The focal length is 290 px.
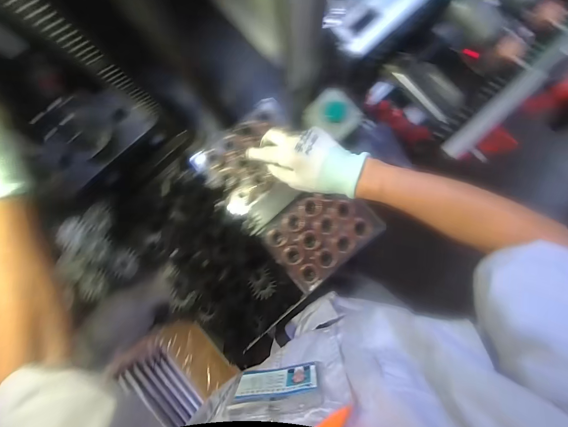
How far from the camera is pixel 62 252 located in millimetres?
534

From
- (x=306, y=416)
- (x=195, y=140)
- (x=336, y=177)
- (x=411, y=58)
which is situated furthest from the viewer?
(x=411, y=58)

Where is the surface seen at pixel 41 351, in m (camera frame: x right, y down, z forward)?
(-0.250, 0.142, 0.308)

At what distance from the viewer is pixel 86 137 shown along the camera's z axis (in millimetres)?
477

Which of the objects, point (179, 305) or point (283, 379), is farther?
point (179, 305)

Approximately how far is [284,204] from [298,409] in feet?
1.258

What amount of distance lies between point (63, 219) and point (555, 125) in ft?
3.210

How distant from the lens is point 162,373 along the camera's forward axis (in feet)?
2.101

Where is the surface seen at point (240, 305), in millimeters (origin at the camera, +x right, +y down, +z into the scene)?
(-86, 182, 585)

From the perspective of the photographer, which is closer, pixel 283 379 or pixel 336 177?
pixel 283 379

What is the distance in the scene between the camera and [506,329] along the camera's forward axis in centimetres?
25.2

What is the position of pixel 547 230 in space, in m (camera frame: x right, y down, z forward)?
(0.269, 0.017, 0.296)

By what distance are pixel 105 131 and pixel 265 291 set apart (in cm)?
39.7

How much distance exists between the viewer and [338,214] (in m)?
0.578

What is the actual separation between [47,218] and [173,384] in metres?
0.415

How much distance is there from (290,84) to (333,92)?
3.62 inches

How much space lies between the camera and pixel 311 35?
0.410 metres

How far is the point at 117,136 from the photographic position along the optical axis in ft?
1.629

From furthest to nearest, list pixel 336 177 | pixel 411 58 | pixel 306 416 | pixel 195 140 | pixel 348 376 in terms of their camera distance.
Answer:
pixel 411 58, pixel 195 140, pixel 336 177, pixel 348 376, pixel 306 416

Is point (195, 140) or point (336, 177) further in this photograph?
point (195, 140)

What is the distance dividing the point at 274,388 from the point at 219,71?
2.039 ft

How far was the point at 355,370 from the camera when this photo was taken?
31.2 cm

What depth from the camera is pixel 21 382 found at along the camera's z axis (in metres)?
0.282
